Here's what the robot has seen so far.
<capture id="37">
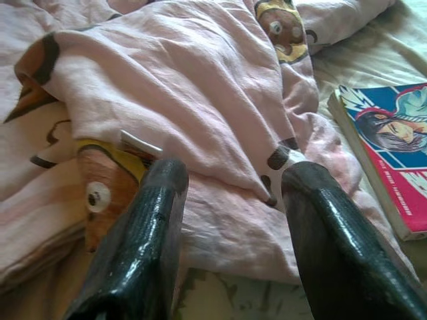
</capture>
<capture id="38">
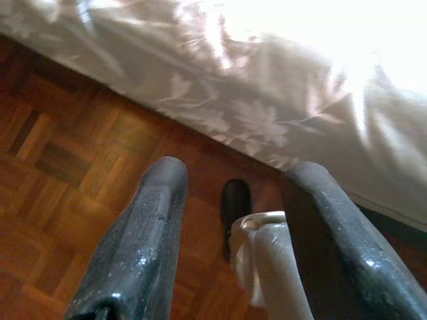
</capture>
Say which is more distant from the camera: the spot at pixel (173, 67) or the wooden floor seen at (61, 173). The wooden floor seen at (61, 173)
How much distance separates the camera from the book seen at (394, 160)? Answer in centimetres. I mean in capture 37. 22.1 centimeters
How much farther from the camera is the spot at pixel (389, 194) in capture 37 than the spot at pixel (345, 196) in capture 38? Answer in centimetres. 12.8 centimeters
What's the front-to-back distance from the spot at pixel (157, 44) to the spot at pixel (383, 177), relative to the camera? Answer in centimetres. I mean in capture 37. 3.5 centimeters
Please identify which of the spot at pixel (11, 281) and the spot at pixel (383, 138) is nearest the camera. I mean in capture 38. The spot at pixel (383, 138)
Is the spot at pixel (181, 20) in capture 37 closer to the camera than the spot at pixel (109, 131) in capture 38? Yes
